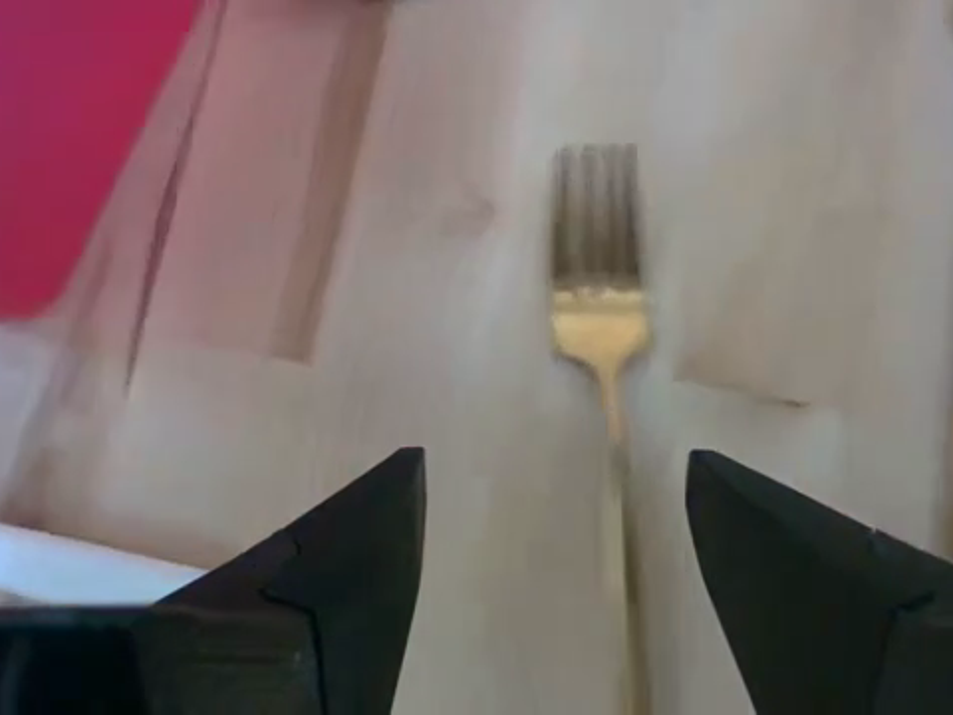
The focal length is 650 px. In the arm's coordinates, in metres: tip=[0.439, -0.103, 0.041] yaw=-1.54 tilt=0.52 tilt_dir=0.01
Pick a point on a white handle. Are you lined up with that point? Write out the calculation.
White handle: at (50, 569)
Going straight down, the gripper lands at: (540, 474)
Error right in the image ≈ -0.112 m
Error up in the image ≈ -0.021 m
Image right, in the arm's axes = (cos(yaw), sin(yaw)) = (cos(-1.54), sin(-1.54)) = (0.031, -1.000)
Image up, in the arm's axes = (-sin(yaw), cos(yaw)) = (1.000, 0.031)
Move = error right × image right + error up × image up = -0.112 × (0.031, -1.000) + (-0.021) × (1.000, 0.031) = (-0.024, 0.111) m
Goal = tip + move = (0.439, -0.103) + (-0.024, 0.111) = (0.415, 0.008) m
Distance to move = √((-0.024)² + 0.111²) = 0.114 m
Lined up (within 0.02 m)? 0.114 ≥ 0.02, so no
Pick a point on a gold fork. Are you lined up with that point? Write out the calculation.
Gold fork: at (598, 294)
Going straight down, the gripper lands at: (540, 474)
Error right in the image ≈ 0.014 m
Error up in the image ≈ 0.045 m
Image right, in the arm's axes = (cos(yaw), sin(yaw)) = (cos(-1.54), sin(-1.54)) = (0.031, -1.000)
Image up, in the arm's axes = (-sin(yaw), cos(yaw)) = (1.000, 0.031)
Move = error right × image right + error up × image up = 0.014 × (0.031, -1.000) + 0.045 × (1.000, 0.031) = (0.045, -0.013) m
Goal = tip + move = (0.439, -0.103) + (0.045, -0.013) = (0.484, -0.116) m
Distance to move = √(0.045² + (-0.013)²) = 0.047 m
Lined up (within 0.02 m)? 0.047 ≥ 0.02, so no
